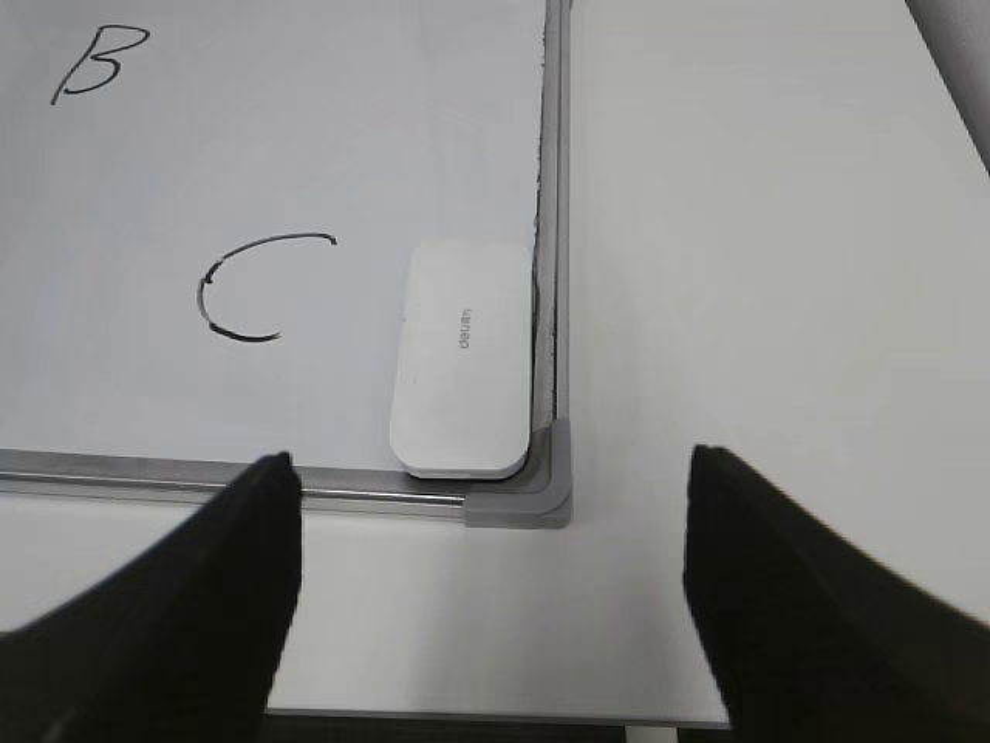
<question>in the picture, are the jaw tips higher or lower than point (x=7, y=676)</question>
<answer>higher</answer>
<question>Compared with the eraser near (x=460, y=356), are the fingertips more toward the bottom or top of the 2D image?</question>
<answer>bottom</answer>
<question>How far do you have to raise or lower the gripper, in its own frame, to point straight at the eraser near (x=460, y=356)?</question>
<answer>down 3.2 in</answer>
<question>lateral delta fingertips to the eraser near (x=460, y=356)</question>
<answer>left 0.4 in</answer>
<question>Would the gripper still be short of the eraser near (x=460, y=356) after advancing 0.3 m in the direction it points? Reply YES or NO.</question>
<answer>NO</answer>
